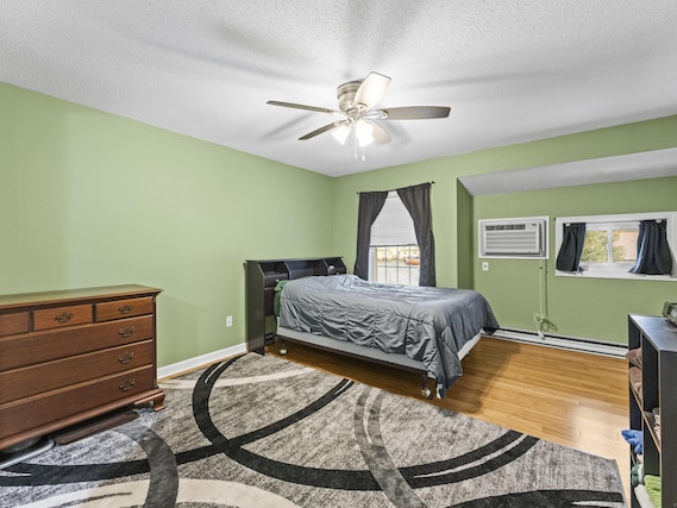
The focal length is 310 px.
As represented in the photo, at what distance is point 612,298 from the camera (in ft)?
12.3

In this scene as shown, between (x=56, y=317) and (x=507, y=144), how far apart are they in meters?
4.55

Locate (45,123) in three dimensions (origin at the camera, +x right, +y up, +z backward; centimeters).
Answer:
(-236, 106, -243)

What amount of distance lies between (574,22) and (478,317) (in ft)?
8.50

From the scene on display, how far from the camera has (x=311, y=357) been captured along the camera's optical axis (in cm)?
367

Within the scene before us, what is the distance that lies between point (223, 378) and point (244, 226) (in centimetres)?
185

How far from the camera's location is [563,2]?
157cm

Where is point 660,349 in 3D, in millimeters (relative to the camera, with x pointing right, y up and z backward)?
(1017, -301, -979)

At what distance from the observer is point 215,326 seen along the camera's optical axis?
11.7 ft

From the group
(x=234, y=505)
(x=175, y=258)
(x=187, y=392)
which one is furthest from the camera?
(x=175, y=258)

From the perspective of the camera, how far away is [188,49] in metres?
1.89

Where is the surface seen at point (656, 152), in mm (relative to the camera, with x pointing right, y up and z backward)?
(3043, 969, -2971)

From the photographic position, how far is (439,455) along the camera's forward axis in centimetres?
191

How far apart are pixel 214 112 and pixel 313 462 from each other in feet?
9.45

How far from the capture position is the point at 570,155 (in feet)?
10.9

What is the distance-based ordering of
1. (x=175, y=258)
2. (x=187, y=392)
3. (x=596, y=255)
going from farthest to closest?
1. (x=596, y=255)
2. (x=175, y=258)
3. (x=187, y=392)

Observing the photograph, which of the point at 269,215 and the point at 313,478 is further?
the point at 269,215

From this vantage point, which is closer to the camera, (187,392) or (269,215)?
(187,392)

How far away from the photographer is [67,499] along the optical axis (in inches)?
61.3

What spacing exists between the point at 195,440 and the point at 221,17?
258 cm

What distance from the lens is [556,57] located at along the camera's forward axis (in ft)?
6.57

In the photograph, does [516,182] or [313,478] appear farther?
[516,182]

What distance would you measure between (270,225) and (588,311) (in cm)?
425
